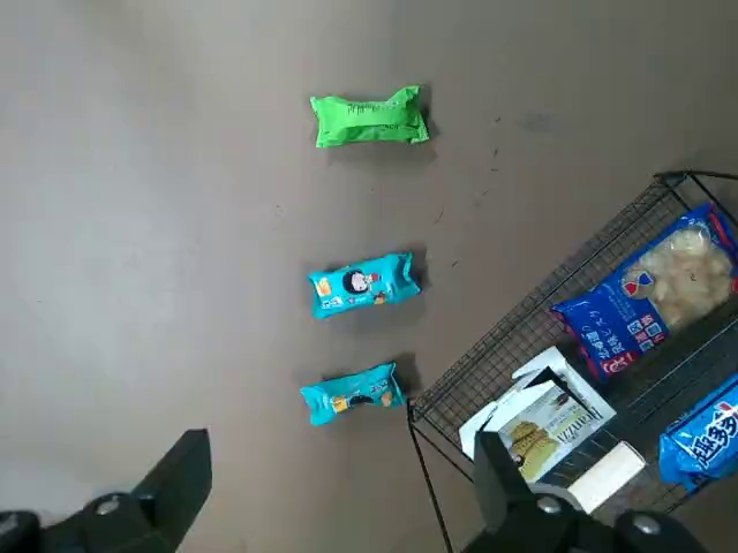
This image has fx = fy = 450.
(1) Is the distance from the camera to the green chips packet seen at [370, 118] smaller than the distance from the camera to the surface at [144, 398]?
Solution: Yep
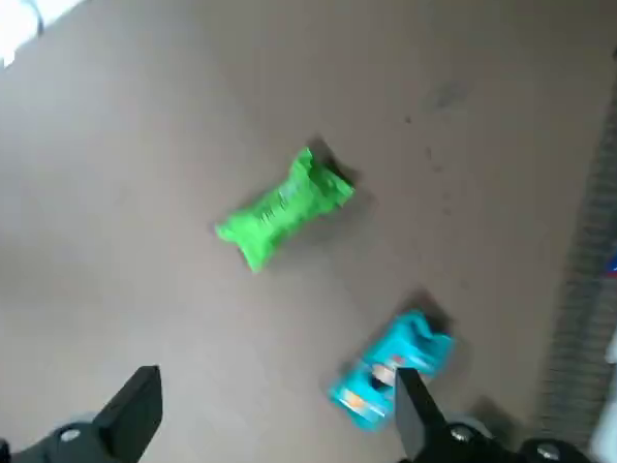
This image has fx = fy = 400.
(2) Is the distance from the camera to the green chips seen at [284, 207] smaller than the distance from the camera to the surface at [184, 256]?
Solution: Yep
